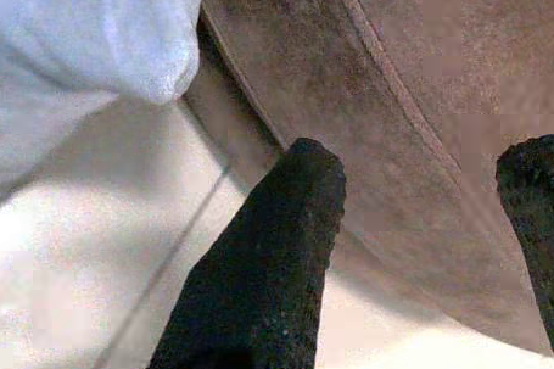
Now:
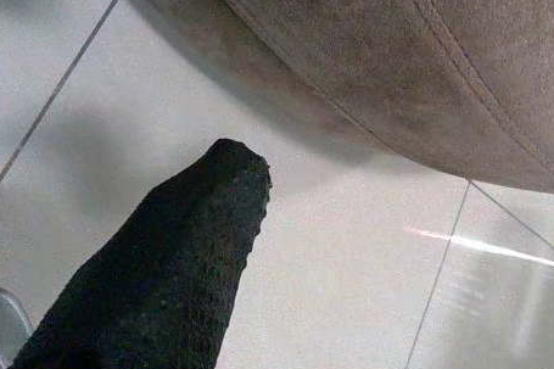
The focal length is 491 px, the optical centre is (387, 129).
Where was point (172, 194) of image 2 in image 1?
on the gripper
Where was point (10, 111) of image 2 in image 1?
[129, 281]
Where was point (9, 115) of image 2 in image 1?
[128, 284]
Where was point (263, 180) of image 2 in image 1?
on the gripper
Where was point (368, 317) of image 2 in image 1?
out of view
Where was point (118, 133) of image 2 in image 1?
hidden
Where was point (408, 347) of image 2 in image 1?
out of view
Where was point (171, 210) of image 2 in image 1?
on the gripper
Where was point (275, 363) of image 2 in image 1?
out of view
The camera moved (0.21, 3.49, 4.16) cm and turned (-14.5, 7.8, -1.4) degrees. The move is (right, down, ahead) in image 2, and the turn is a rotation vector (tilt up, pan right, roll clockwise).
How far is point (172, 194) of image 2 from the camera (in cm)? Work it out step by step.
Match in image 1: it moves with the camera, so can't triangulate
Depth by eye ≈ 7.8 cm
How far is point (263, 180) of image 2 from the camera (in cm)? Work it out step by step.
Match in image 1: it moves with the camera, so can't triangulate
Depth by eye ≈ 10.1 cm
